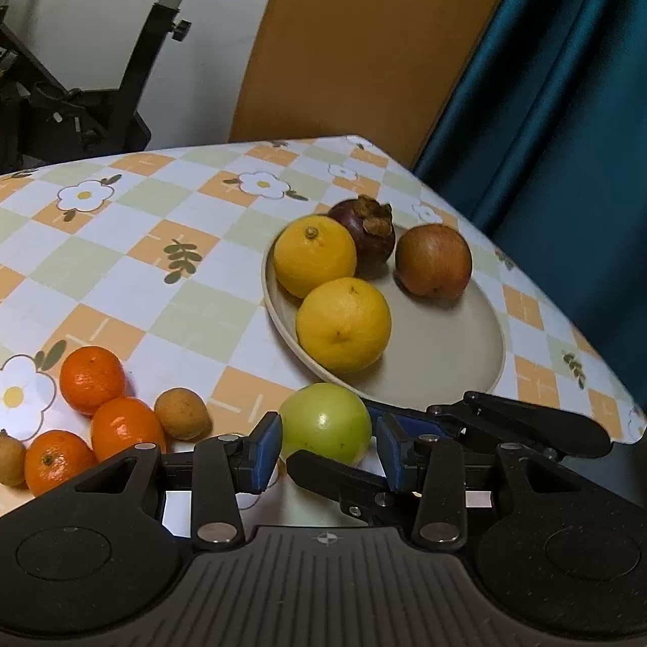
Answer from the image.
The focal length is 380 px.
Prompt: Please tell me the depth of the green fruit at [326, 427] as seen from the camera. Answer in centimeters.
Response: 14.9 cm

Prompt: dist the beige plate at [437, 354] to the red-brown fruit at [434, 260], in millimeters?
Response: 67 mm

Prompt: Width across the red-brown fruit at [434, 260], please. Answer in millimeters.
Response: 60 mm

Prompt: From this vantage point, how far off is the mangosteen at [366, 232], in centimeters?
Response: 25.1 cm

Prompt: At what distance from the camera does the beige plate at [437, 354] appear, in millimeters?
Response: 262 mm

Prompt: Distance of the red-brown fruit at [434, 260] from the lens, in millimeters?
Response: 262 mm

